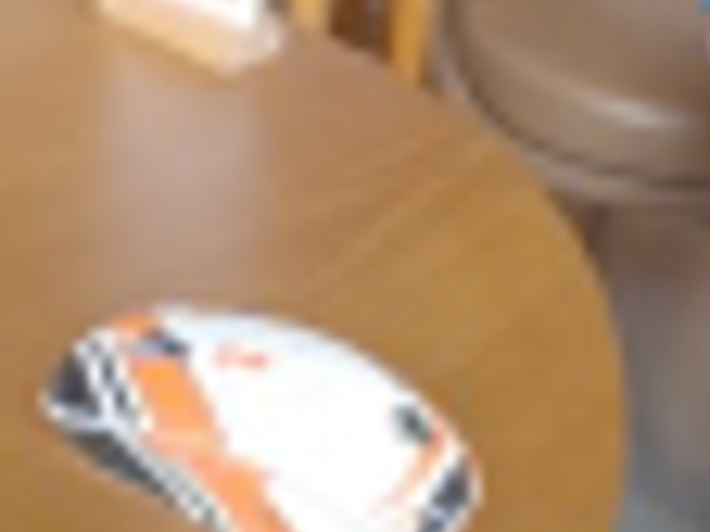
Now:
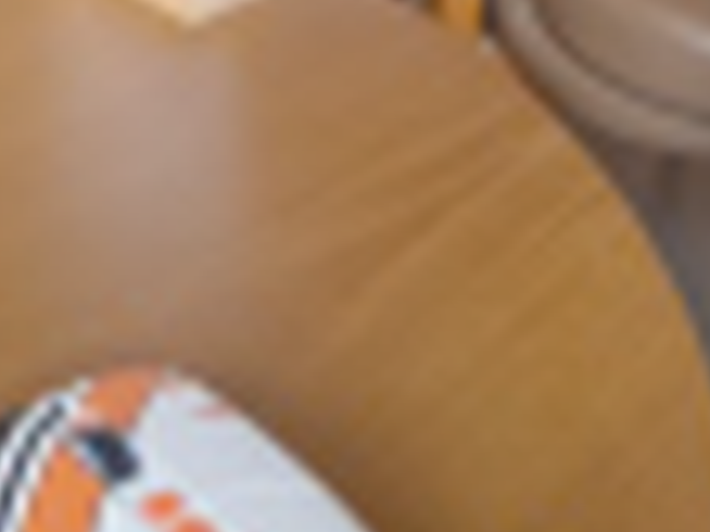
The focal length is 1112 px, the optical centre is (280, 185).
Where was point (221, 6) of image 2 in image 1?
[250, 61]
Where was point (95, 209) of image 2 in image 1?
[180, 184]
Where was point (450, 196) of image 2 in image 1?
[418, 180]
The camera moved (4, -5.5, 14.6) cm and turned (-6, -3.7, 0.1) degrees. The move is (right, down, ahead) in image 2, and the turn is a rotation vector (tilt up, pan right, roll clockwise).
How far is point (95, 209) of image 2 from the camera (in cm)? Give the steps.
In image 1: (180, 184)
Lens distortion: small
With the camera's turn undone = (180, 184) rotated by (6, 3.7, -0.1) degrees = (252, 67)
Parallax in x = 252 - 95 = 157 px
Pixels from centre = 252 - 280 = -28 px
Depth = (focal length * move right - pixels from centre * move ahead) / parallax = (1112 * 4 - (-28) * 14.6) / 157 = (4448 - (-408.8)) / 157 = 4856.8 / 157 = 30.9 cm
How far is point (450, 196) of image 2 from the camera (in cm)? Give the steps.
In image 1: (418, 180)
Lens distortion: small
With the camera's turn undone = (418, 180) rotated by (6, 3.7, -0.1) degrees = (493, 62)
Parallax in y = 62 - 196 = -134 px
Pixels from centre = 62 - 185 = -123 px
Depth = (focal length * move down - pixels from centre * move ahead) / parallax = (1112 * (-5.5) - (-123) * 14.6) / (-134) = (-6116 - (-1795.8)) / (-134) = -4320.2 / (-134) = 32.2 cm
